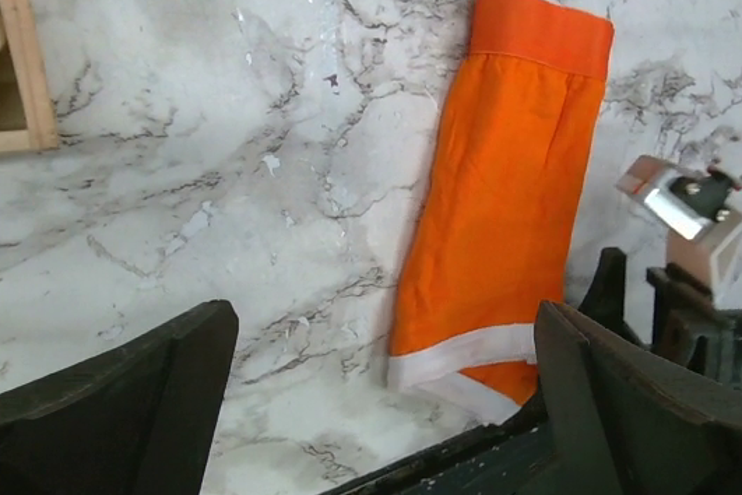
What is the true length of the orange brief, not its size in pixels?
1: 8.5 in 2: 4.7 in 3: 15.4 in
1
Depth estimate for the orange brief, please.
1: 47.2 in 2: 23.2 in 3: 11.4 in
3
